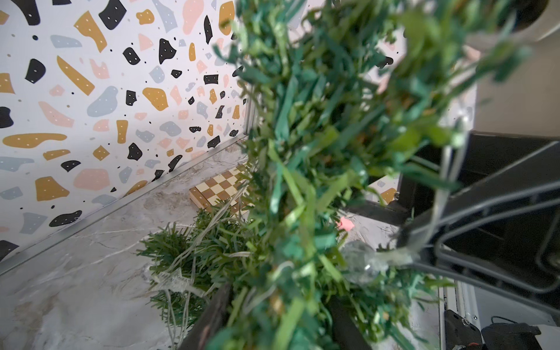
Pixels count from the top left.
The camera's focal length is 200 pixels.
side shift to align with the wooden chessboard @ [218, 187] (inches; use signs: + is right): -5.9
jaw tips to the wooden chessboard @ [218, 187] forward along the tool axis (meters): 0.383
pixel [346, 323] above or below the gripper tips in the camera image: below
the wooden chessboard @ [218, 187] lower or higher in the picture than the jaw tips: higher
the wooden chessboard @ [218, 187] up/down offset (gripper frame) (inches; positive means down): 6.0
